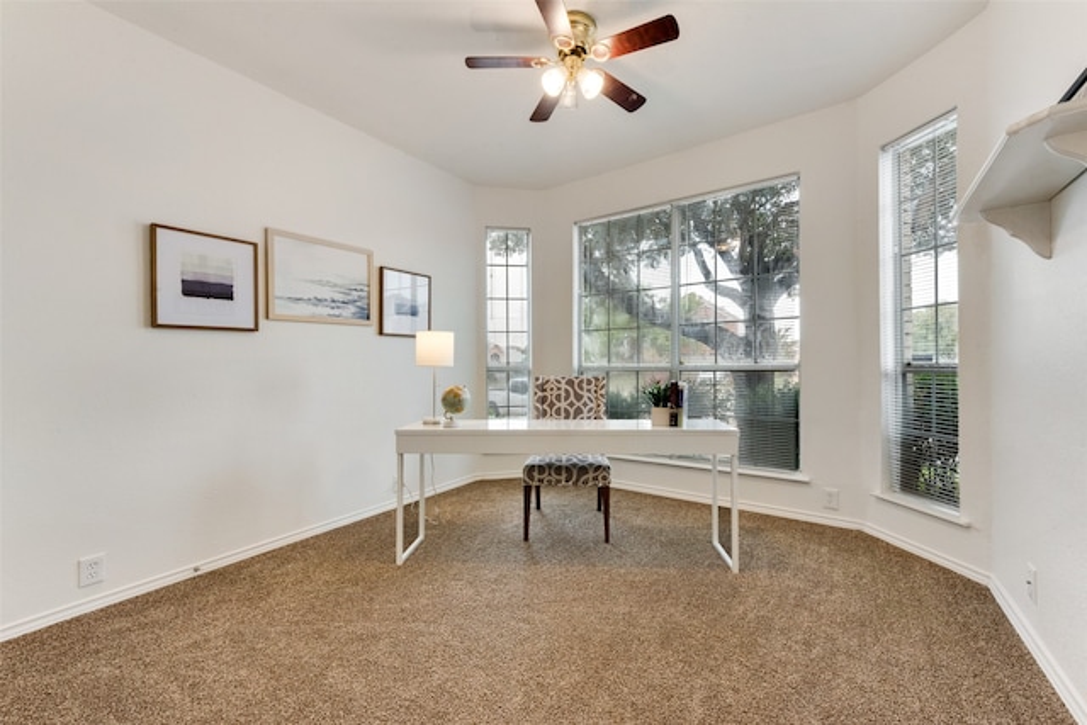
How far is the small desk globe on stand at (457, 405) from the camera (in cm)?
273.8
